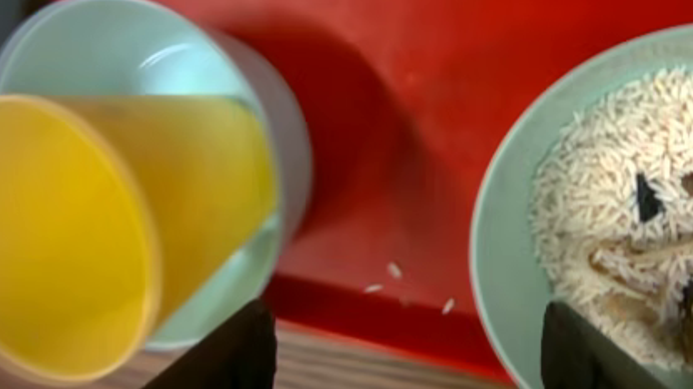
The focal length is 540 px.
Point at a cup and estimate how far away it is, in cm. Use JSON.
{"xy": [91, 197], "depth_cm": 16.8}
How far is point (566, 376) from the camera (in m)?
0.080
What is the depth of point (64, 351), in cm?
14.9
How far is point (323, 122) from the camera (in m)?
0.207
